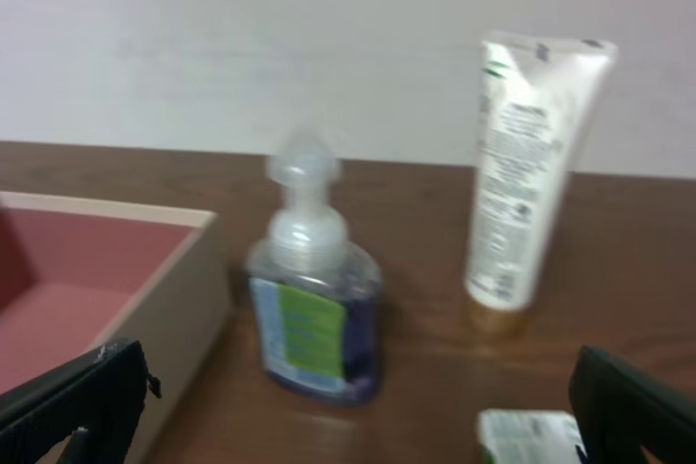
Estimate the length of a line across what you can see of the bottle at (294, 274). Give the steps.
Real size ≈ 7.2 cm
Opposite edges: (249, 282), (374, 260)
Size in the image = √((374 − 249)² + (282 − 260)²) = 127 px
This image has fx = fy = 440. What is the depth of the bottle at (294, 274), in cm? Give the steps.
Distance from the camera = focal length × real size / size in the image = 440 × 7.2 / 127 = 24.9 cm
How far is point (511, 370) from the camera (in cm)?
30.7
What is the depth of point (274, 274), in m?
0.240
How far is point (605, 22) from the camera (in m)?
0.493
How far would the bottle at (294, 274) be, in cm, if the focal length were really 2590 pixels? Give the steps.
Distance from the camera = focal length × real size / size in the image = 2590 × 7.2 / 127 = 146.8 cm
